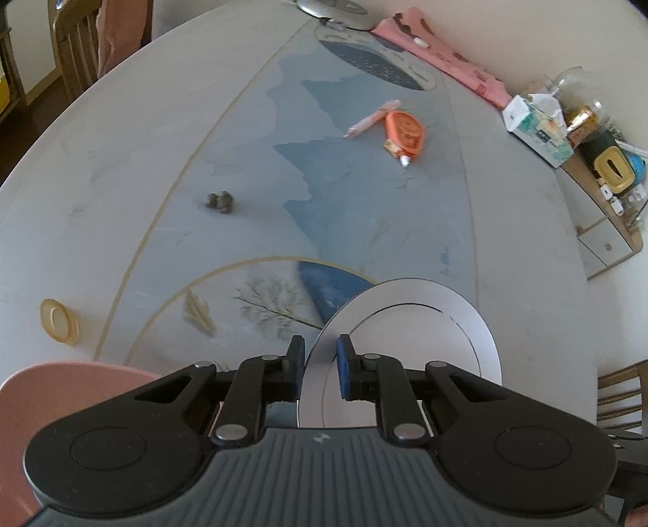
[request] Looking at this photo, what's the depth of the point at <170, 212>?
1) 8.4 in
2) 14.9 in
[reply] 1)
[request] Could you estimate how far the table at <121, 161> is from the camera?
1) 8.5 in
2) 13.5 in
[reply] 1)
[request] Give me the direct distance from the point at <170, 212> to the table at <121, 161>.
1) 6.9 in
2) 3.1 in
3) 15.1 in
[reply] 2)
